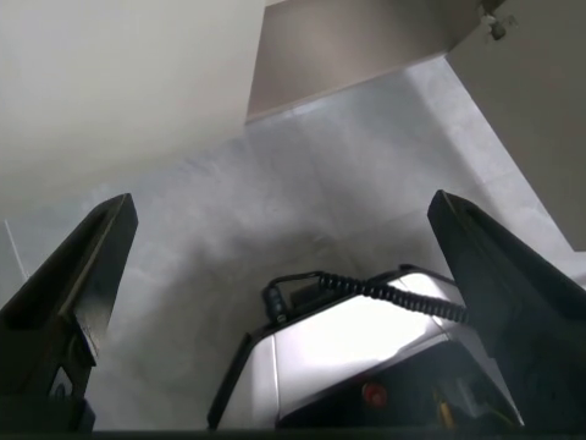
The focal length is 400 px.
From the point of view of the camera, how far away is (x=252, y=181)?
706mm

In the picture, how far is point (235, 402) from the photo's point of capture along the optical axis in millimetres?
479

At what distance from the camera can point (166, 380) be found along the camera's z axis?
26.16 inches

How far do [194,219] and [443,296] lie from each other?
1.342 feet

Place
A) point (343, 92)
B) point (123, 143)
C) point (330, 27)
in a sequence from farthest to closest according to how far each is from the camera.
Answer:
point (343, 92) → point (330, 27) → point (123, 143)

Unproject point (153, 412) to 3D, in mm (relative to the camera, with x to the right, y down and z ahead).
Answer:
(-241, 331, 658)

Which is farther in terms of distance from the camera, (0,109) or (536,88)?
(536,88)

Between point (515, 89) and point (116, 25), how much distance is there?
1.664 feet

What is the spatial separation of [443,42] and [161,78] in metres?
0.447

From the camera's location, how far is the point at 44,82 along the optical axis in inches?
10.60

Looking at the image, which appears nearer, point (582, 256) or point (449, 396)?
point (449, 396)

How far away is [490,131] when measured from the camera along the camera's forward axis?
31.63 inches

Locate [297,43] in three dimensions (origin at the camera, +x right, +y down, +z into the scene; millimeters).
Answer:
(4, -247, 561)

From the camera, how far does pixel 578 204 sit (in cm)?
58.0

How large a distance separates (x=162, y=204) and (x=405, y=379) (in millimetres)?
460

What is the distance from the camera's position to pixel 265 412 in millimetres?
471

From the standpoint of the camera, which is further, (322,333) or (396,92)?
(396,92)

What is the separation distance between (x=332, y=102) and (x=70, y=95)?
0.511m

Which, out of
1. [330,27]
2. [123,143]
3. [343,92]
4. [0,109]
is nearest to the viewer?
[0,109]

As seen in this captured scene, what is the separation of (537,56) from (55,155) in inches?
22.21

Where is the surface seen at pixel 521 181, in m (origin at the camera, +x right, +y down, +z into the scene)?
(0.439, -0.074, 0.811)

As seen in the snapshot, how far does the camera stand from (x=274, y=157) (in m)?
0.713

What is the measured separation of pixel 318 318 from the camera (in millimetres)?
476
